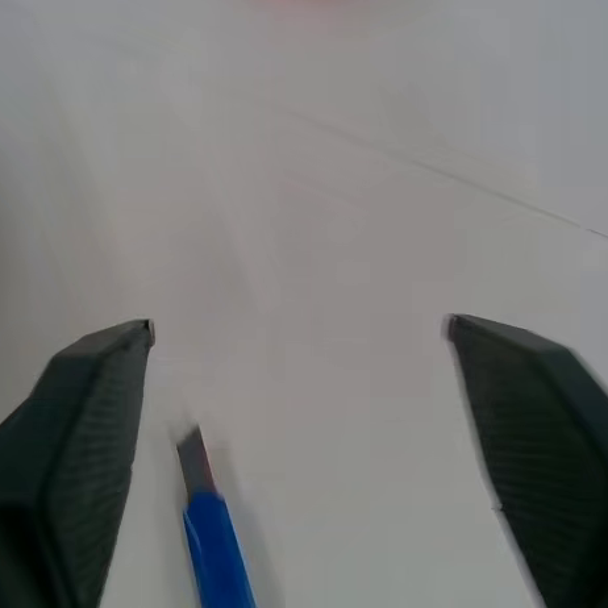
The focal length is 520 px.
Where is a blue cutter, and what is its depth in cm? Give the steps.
Pixel: (208, 536)
Opposite edges: (185, 528), (230, 516)
Apparent size = √((230 - 185)² + (528 - 516)²) = 47 px
True size ≈ 1.2 cm
Depth = focal length × true size / apparent size = 520 × 1.2 / 47 = 13.3 cm
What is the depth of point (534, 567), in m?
0.072
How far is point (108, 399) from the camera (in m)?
0.074
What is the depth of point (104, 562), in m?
0.073
